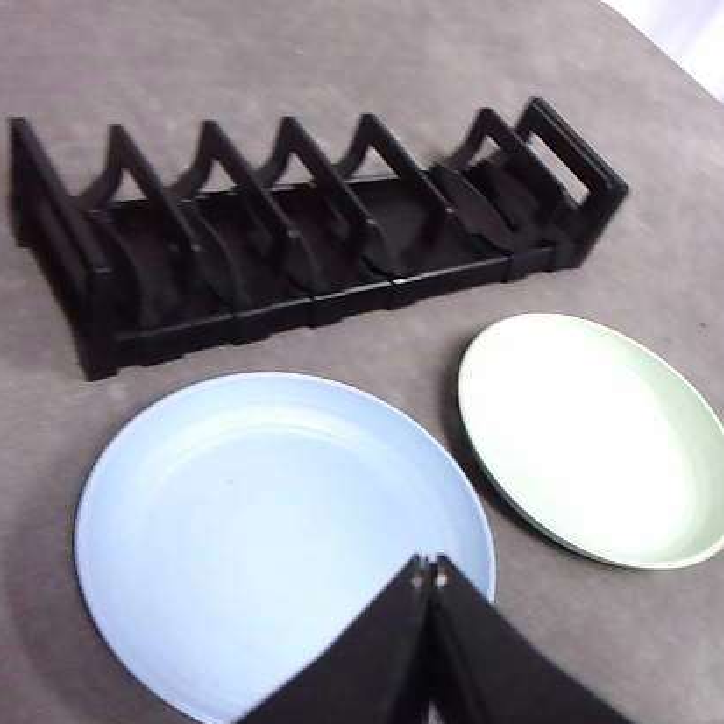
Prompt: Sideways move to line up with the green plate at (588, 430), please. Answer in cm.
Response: That's 10.6 cm right.

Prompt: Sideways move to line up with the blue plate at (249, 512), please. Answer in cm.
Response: That's 9.2 cm left.

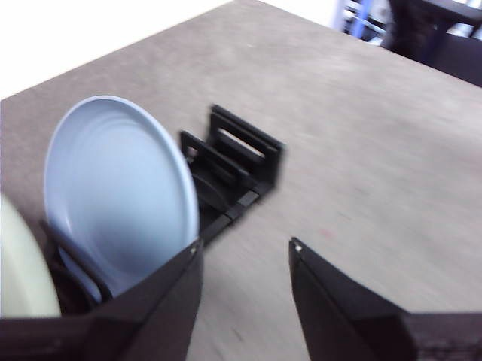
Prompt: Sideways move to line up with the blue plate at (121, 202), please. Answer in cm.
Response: That's 11.2 cm left.

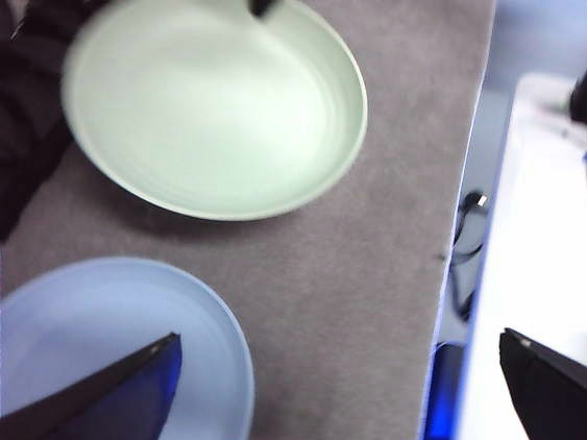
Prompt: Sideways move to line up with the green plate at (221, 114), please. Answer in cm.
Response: That's 10.2 cm left.

